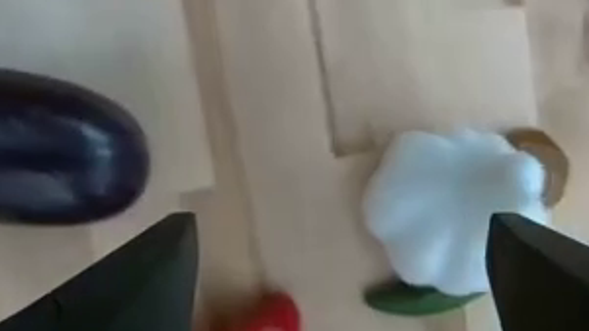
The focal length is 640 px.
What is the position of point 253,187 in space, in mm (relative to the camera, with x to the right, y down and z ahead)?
(-14, 7, 224)

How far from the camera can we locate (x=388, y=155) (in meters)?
0.227

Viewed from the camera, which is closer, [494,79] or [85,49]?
[85,49]

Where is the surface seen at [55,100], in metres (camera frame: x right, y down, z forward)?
(-0.067, -0.018, 0.179)

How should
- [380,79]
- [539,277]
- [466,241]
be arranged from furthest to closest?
[380,79], [466,241], [539,277]

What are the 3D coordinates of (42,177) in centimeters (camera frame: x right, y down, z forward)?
(-6.9, 0.3, 17.4)

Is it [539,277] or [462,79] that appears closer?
[539,277]

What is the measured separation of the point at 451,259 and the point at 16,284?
0.140m

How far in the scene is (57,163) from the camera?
17.5 centimetres

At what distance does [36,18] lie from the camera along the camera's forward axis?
0.199 meters

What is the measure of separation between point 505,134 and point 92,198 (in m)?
0.158

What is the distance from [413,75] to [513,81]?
1.71 inches

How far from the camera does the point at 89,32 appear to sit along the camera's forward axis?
204mm

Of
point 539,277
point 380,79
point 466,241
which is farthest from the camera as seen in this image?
point 380,79

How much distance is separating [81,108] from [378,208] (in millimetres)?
102

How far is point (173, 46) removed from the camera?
0.211 m

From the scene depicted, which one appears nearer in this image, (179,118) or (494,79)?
(179,118)

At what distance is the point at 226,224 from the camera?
223 millimetres

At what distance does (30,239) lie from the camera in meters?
0.206

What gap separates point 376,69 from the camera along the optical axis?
0.760 feet

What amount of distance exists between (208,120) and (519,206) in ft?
0.343

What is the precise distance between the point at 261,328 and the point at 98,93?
0.306ft

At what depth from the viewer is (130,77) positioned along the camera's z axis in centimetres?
20.9
